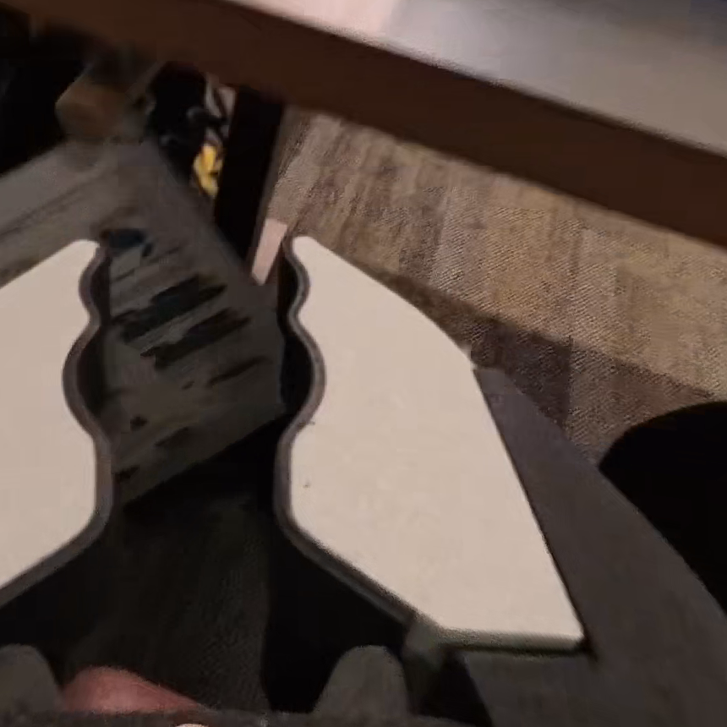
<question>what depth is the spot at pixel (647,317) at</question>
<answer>1302 mm.</answer>
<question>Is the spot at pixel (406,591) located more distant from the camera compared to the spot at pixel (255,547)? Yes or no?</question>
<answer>No.</answer>
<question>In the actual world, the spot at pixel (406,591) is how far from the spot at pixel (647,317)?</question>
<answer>1313 mm.</answer>
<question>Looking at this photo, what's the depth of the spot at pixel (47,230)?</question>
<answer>333 mm.</answer>
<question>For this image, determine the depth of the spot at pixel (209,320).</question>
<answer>462 mm.</answer>
